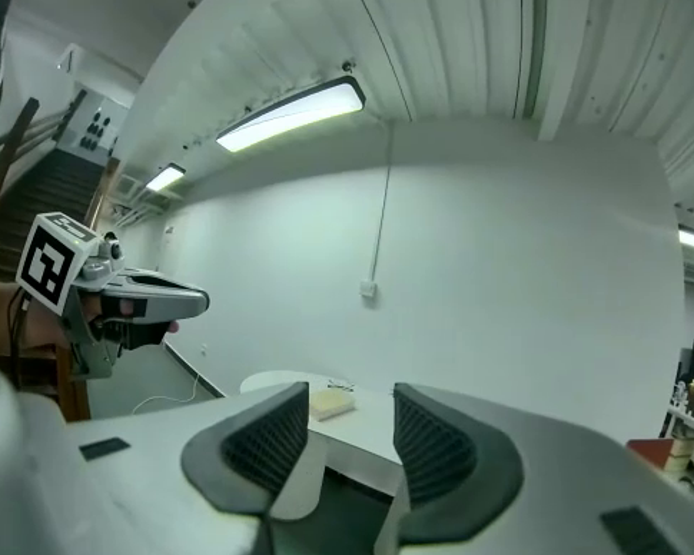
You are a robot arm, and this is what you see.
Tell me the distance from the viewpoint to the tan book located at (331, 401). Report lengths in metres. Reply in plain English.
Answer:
The tan book located at (331, 401) is at a depth of 0.864 metres.
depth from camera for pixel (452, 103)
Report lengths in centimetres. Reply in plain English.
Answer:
Along the camera's viewing axis, pixel (452, 103) is 113.8 centimetres out.
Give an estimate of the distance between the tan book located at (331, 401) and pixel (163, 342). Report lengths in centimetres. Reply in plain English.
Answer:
Straight-line distance, the tan book located at (331, 401) to pixel (163, 342): 311.6 centimetres.
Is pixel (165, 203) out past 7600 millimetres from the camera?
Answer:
nope
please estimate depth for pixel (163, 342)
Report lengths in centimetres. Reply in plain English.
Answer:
The depth of pixel (163, 342) is 252.3 centimetres.
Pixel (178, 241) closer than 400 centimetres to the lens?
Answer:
yep
